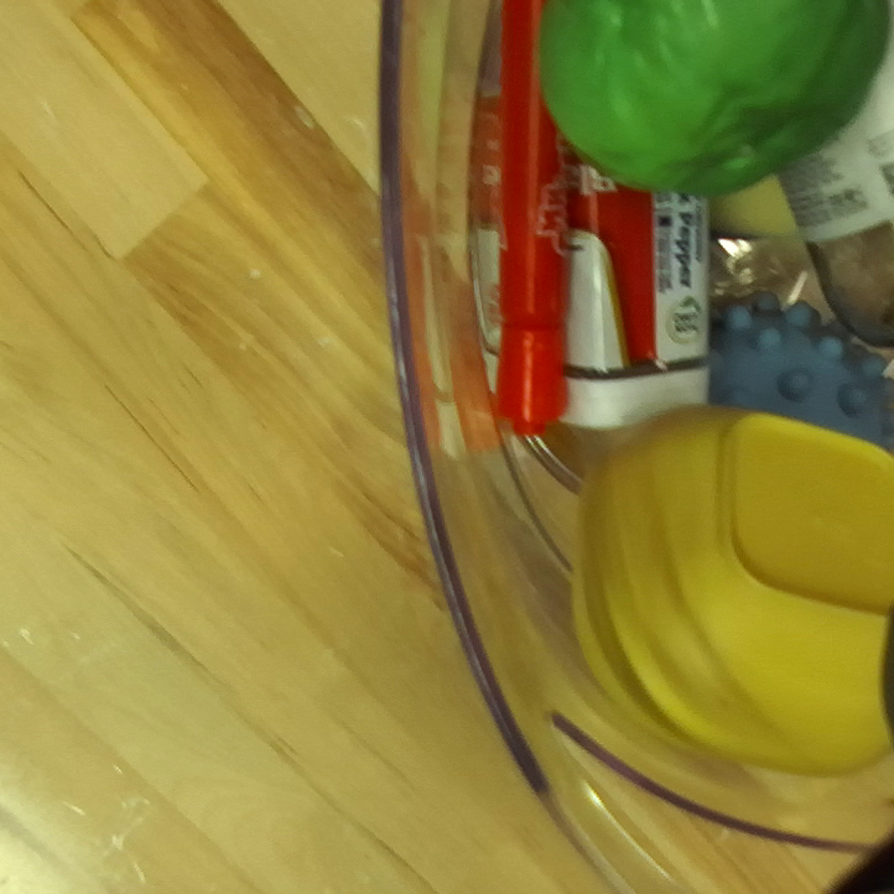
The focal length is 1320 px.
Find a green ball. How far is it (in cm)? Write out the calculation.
Position in the image: (707, 57)
Edge pixels: (541, 79), (871, 79)
Span in the image = 871 - 541 = 330 px
Actual span ≈ 6.7 cm
Distance from the camera = focal length * actual span / span in the image = 1320 * 6.7 / 330 = 26.8 cm
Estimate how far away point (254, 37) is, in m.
0.373
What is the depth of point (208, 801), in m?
0.425
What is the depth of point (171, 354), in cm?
38.9
